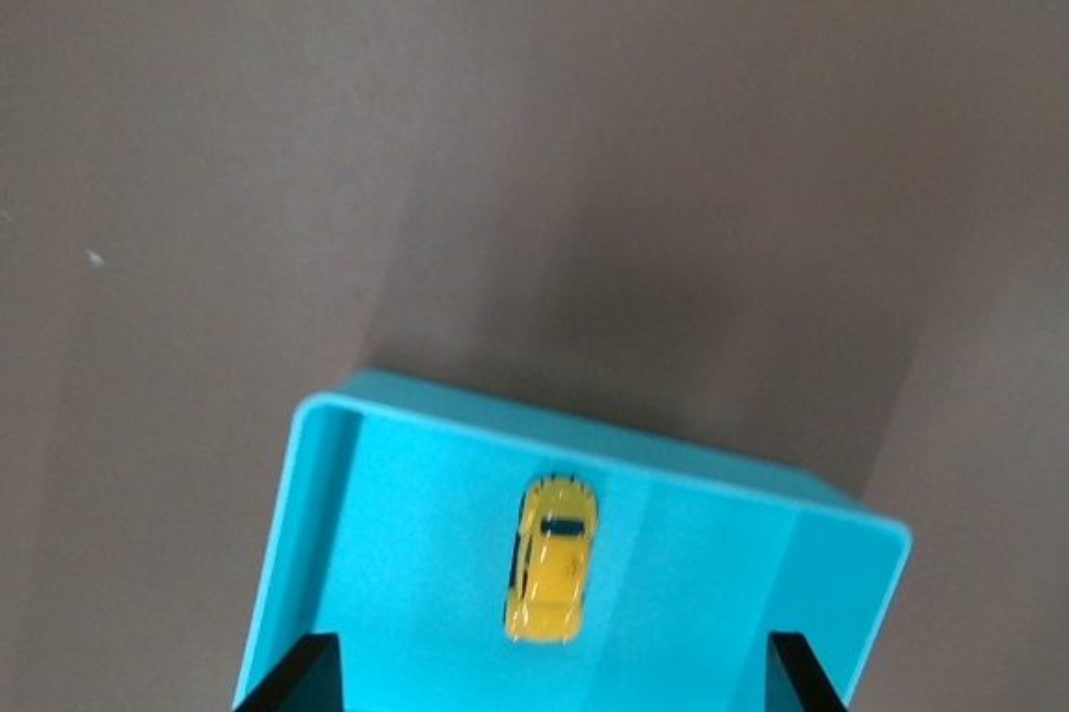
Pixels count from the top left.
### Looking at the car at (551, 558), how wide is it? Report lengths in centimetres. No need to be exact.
approx. 4 cm

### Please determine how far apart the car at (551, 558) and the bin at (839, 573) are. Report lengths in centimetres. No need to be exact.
approx. 17 cm

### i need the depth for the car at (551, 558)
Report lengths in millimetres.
approx. 406 mm

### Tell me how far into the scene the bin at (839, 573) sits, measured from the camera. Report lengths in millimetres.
approx. 418 mm

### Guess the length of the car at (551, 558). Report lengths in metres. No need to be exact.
approx. 0.10 m

